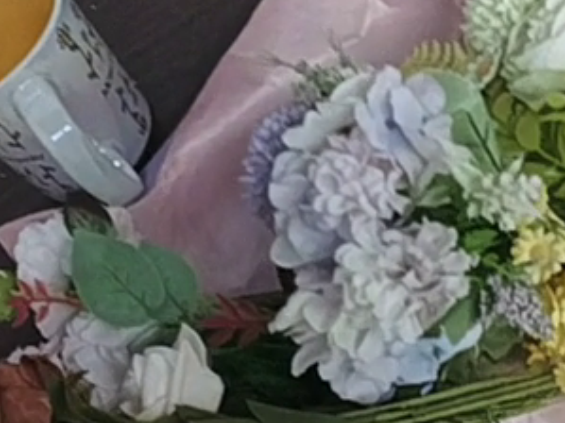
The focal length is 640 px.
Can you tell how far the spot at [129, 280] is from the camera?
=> 28.3 cm
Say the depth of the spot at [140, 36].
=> 42.8 cm
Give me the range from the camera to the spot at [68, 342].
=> 28.5 cm
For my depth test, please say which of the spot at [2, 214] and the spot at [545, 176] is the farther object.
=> the spot at [2, 214]
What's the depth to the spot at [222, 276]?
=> 32.7 cm
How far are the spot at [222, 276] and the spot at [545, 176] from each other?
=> 16.8 cm
